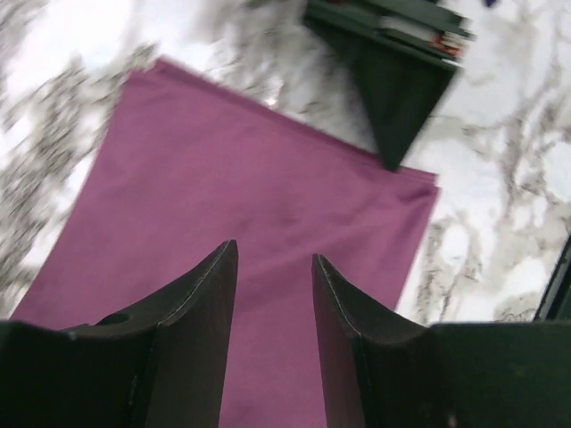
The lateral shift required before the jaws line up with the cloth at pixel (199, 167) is 5.9 centimeters to the left.
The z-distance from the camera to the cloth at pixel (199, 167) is 25.9 centimeters.
